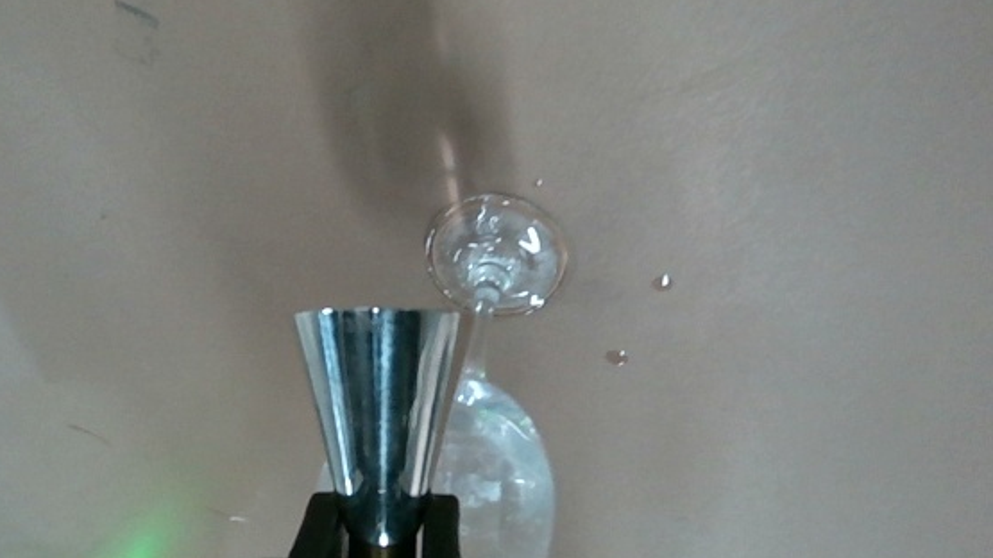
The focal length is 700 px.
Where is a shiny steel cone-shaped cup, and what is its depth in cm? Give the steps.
Pixel: (381, 365)
Opposite edges: (381, 308), (381, 546)
Apparent size = 546 - 308 = 238 px
Real size ~ 5.0 cm
Distance from the camera = focal length * real size / apparent size = 700 * 5.0 / 238 = 14.7 cm
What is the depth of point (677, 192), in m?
0.295
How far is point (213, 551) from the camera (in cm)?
58.4
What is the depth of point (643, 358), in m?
0.355
